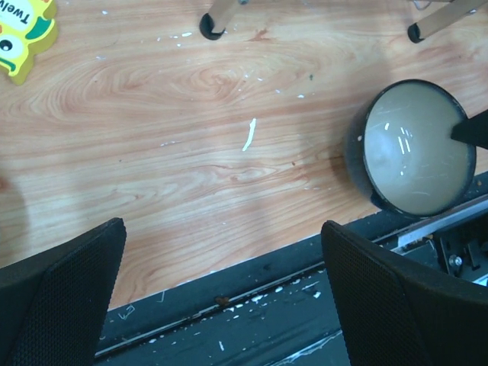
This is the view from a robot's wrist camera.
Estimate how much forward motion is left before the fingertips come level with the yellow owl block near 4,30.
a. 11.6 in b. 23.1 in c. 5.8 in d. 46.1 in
c. 5.8 in
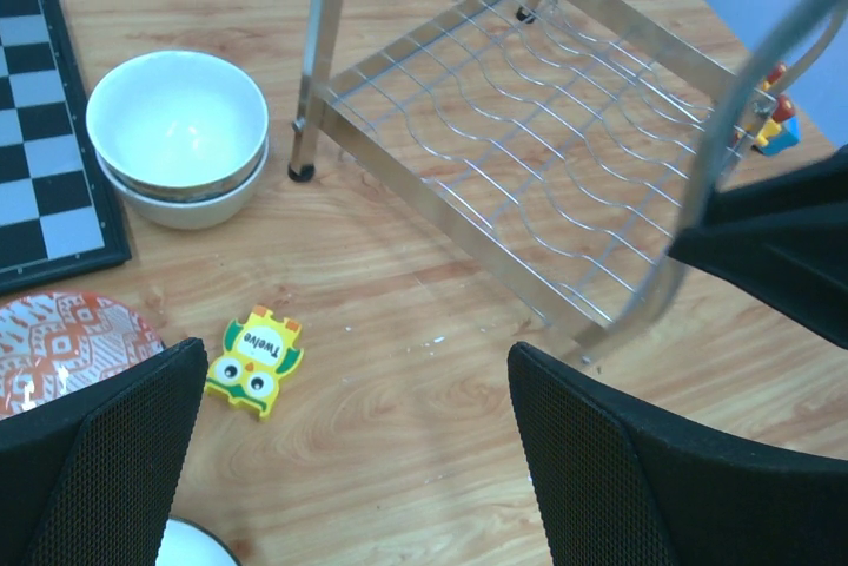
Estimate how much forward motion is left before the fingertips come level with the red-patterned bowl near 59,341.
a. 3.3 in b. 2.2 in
a. 3.3 in
